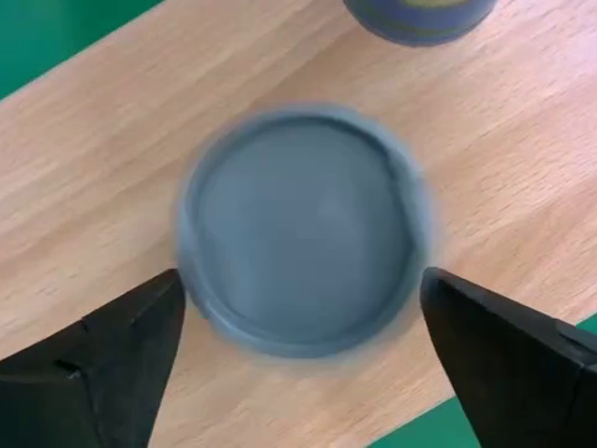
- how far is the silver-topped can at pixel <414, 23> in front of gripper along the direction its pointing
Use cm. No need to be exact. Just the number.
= 7
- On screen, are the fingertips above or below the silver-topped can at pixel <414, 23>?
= below
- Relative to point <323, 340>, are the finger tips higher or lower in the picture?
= higher
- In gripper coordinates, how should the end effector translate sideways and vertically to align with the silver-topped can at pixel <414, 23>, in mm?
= right 41 and up 72
